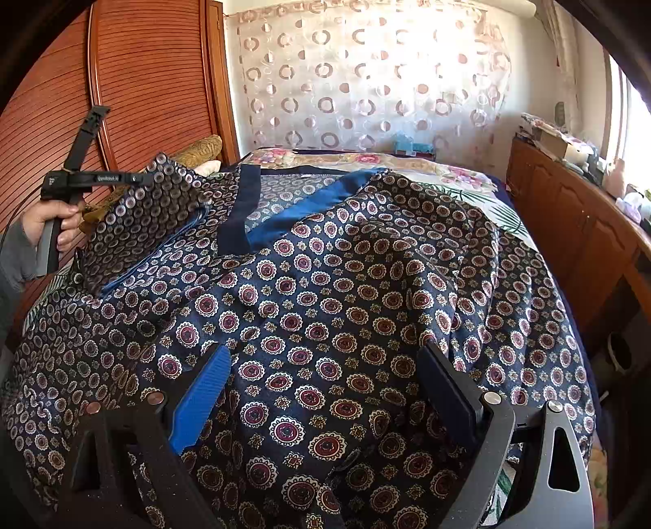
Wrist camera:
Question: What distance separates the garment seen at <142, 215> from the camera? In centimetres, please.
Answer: Around 27.0 centimetres.

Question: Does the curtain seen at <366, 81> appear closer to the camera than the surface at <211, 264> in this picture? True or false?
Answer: False.

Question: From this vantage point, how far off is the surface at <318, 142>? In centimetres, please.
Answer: Around 192.3 centimetres.

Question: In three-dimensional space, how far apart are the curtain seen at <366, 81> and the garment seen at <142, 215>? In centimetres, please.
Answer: Around 194.4 centimetres.

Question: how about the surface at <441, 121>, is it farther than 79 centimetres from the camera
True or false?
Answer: True.

